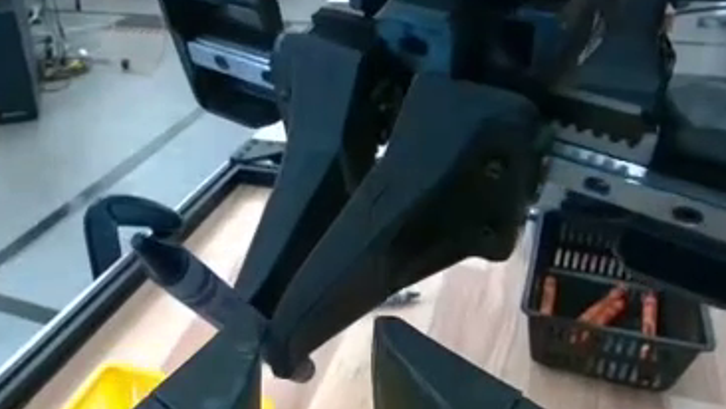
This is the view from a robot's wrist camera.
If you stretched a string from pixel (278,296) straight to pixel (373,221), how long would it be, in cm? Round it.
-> 3 cm.
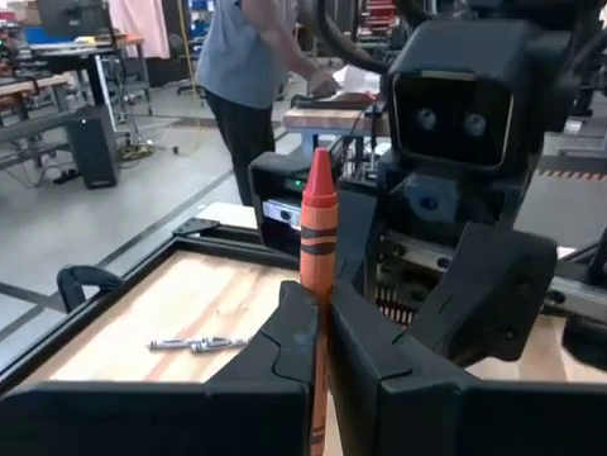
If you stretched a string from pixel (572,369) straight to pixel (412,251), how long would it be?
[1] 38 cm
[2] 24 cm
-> [1]
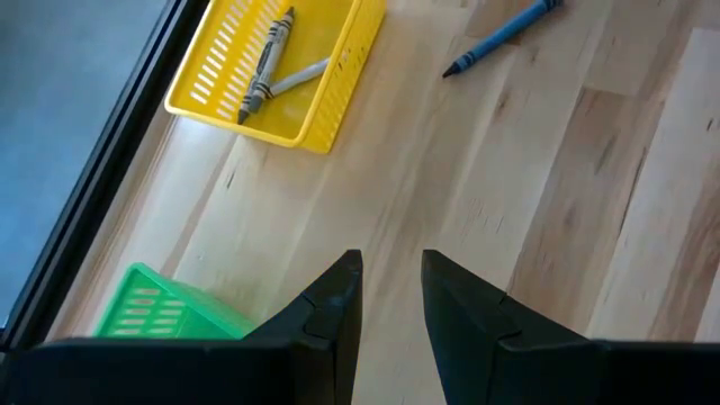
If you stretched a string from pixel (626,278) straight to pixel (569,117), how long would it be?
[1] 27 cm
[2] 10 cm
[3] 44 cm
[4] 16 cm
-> [2]
